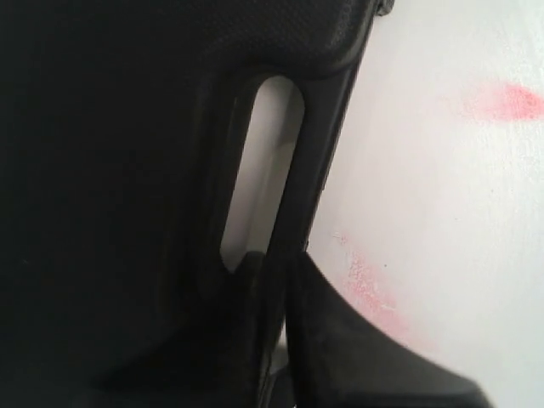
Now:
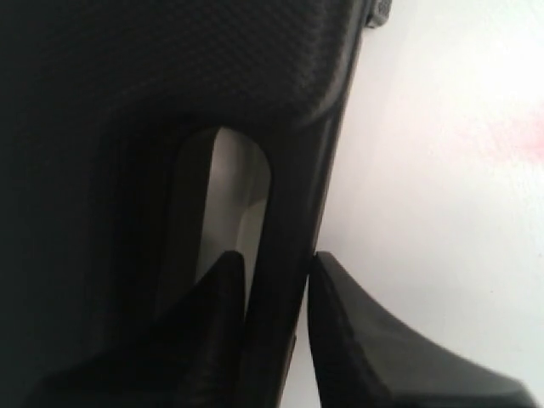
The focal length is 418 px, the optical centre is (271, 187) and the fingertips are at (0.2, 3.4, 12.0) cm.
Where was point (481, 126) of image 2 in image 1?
[454, 92]
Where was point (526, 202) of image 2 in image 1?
[483, 150]
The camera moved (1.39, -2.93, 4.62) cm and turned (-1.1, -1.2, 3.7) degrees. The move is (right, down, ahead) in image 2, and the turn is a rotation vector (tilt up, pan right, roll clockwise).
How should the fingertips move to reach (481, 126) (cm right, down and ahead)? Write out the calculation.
Match in image 1: (454, 92)
Lens distortion: small
Without the rotation = (454, 92) rotated by (1.1, 1.2, -3.7) degrees = (459, 71)
Shift in y = 71 - 126 = -55 px
Pixels from centre = 71 - 187 = -116 px
Depth = (focal length * move down - pixels from centre * move ahead) / shift = (418 * (-2.93) - (-116) * 4.62) / (-55) = (-1224.74 - (-535.92)) / (-55) = -688.82 / (-55) = 12.5 cm
Right of the camera = (x - centre x) * depth / focal length = (481 - 271) * 12.5 / 418 = 6.3 cm
Down from the camera = (y - centre y) * depth / focal length = (126 - 187) * 12.5 / 418 = -1.8 cm
Offset = (right, down, depth) - fingertips = (6.3, -1.8, 12.5) - (0.2, 3.4, 12.0) = (6.1, -5.2, 0.5) cm
Between the fingers? no
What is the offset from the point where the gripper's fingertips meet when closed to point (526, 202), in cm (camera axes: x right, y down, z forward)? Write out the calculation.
Match in image 1: (483, 150)
Lens distortion: small
Without the rotation = (483, 150) rotated by (1.1, 1.2, -3.7) degrees = (491, 127)
Shift in y = 127 - 202 = -75 px
Pixels from centre = 127 - 187 = -60 px
Depth = (focal length * move down - pixels from centre * move ahead) / shift = (418 * (-2.93) - (-60) * 4.62) / (-75) = (-1224.74 - (-277.2)) / (-75) = -947.54 / (-75) = 12.6 cm
Right of the camera = (x - centre x) * depth / focal length = (526 - 271) * 12.6 / 418 = 7.7 cm
Down from the camera = (y - centre y) * depth / focal length = (202 - 187) * 12.6 / 418 = 0.5 cm
Offset = (right, down, depth) - fingertips = (7.7, 0.5, 12.6) - (0.2, 3.4, 12.0) = (7.5, -2.9, 0.6) cm
Between the fingers? no
